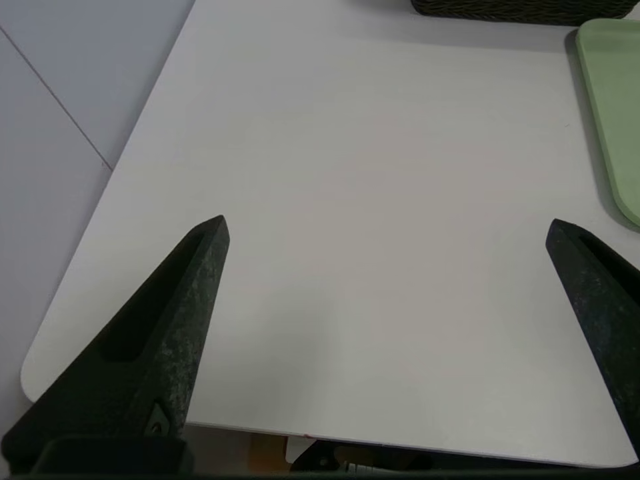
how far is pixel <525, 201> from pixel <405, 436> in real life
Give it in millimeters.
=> The estimated distance from pixel <525, 201> to pixel <405, 436> is 206 millimeters.
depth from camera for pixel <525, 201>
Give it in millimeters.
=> From the lens, pixel <525, 201> is about 338 millimeters away.
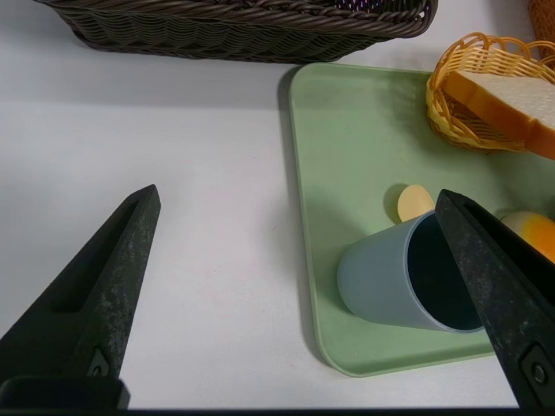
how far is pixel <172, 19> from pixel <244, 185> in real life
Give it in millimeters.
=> The estimated distance from pixel <172, 19> to pixel <244, 185> is 130 millimeters.
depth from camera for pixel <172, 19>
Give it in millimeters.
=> From the lens, pixel <172, 19> is about 246 millimeters away.
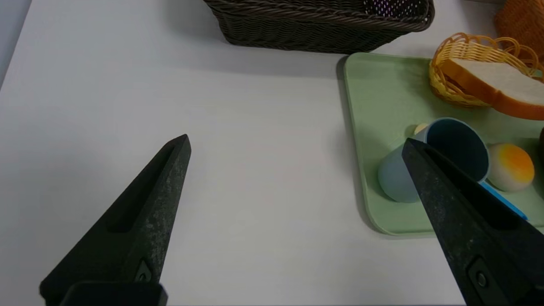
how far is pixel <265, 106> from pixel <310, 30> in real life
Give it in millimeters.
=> The estimated distance from pixel <265, 106> to pixel <310, 30> is 113 millimeters.
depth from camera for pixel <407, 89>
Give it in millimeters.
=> From the lens, pixel <407, 89> is about 430 millimeters away.
